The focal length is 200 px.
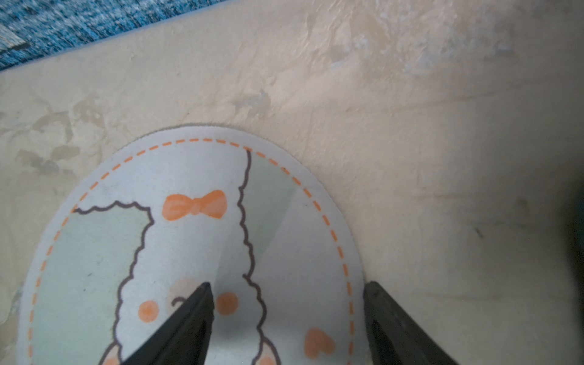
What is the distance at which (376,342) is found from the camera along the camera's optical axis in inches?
3.34

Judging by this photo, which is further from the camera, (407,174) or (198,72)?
(198,72)

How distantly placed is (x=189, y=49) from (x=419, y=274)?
169mm

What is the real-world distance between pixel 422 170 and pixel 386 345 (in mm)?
74

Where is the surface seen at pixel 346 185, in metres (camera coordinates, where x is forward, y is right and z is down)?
(0.103, 0.029, 0.002)

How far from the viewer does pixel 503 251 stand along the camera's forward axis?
0.09 meters

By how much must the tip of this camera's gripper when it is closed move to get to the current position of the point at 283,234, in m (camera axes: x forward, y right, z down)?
(0.007, -0.003, -0.026)

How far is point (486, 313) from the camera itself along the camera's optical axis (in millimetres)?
90

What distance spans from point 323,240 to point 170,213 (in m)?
0.08

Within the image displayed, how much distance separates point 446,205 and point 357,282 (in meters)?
0.06

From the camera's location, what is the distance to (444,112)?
10.4 centimetres

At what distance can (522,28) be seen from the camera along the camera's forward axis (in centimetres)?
10.6

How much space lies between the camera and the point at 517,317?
89mm

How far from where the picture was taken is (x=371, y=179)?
102 mm

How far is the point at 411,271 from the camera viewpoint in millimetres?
95

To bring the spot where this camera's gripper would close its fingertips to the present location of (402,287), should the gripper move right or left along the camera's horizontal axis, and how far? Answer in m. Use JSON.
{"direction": "right", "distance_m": 0.052}

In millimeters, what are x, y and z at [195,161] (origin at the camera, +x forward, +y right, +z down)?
(113, -51, -10)

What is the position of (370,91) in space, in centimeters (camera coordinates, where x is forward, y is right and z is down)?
(10.9, 4.4, -4.4)

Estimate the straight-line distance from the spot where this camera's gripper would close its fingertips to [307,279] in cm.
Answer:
1.1

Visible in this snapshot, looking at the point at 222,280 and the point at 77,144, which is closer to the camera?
the point at 222,280

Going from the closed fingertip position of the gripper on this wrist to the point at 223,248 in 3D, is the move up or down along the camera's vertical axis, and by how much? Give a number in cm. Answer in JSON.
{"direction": "up", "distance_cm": 1.8}

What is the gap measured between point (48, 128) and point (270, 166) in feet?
0.47

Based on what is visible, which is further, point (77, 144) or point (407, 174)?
point (77, 144)

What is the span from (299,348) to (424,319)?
57mm

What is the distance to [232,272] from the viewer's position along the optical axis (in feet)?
0.34
